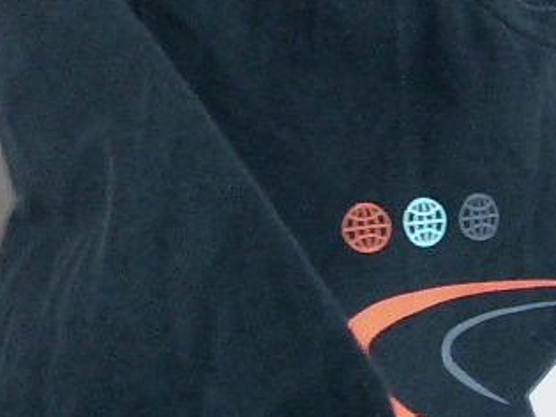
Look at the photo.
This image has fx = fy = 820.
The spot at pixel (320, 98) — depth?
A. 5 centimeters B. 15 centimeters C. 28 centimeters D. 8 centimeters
C
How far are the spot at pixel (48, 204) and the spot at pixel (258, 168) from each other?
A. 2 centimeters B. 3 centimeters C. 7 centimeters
C
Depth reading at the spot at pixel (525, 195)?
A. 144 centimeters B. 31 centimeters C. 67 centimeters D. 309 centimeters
B
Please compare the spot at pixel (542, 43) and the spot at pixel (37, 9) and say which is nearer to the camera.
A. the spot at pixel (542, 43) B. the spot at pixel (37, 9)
B
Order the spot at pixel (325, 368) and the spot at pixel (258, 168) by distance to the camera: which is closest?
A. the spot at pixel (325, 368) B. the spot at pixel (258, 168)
A
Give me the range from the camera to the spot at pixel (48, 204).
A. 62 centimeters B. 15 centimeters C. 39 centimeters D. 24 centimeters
D
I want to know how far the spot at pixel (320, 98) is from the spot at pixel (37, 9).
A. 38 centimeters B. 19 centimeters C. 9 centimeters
C
